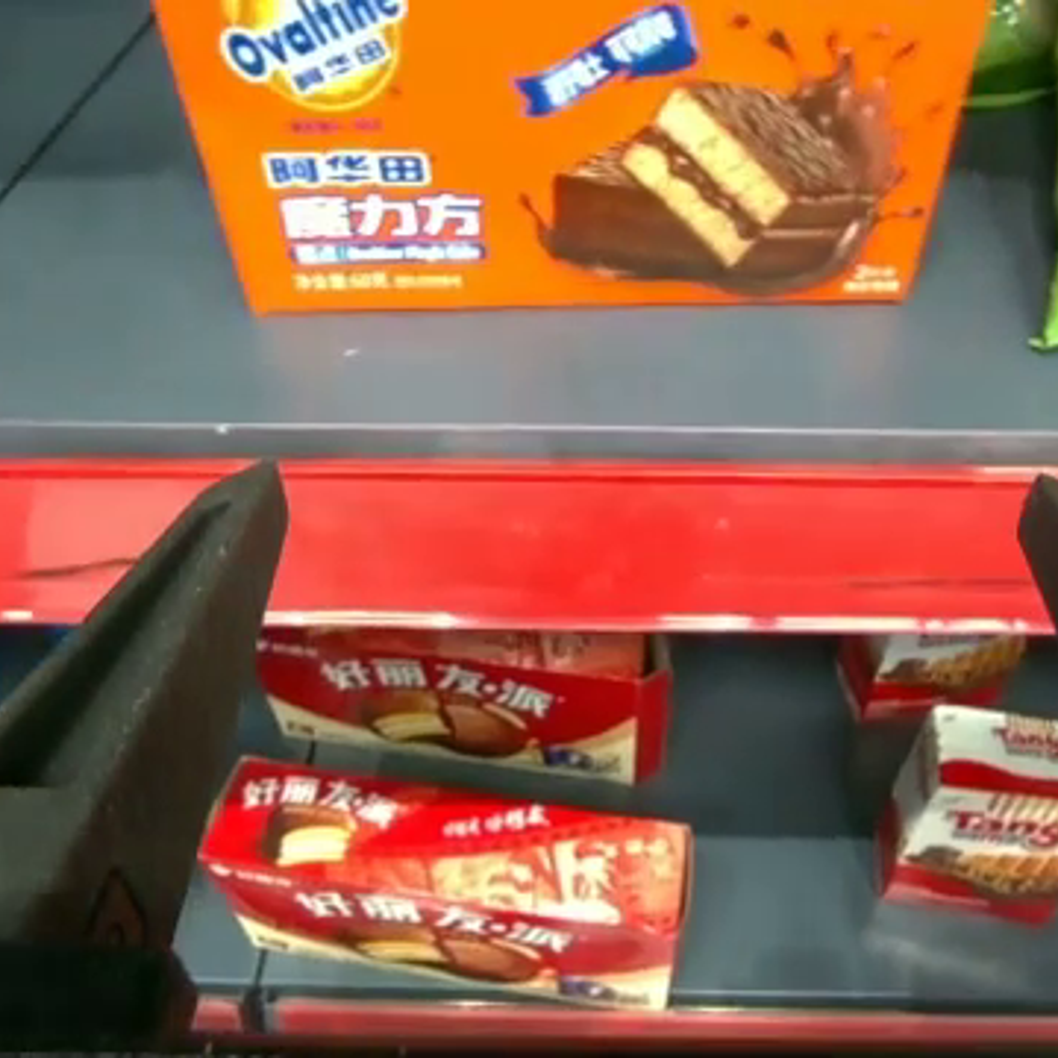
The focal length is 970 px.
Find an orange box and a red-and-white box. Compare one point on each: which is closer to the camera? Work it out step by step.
Orange box: pixel (601, 151), depth: about 22.9 cm
Red-and-white box: pixel (442, 883), depth: about 47.2 cm
Comparison: 22.9 < 47.2
Closer to the camera: orange box
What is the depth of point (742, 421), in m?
0.23
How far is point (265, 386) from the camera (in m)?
0.24
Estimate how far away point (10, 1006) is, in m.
0.06
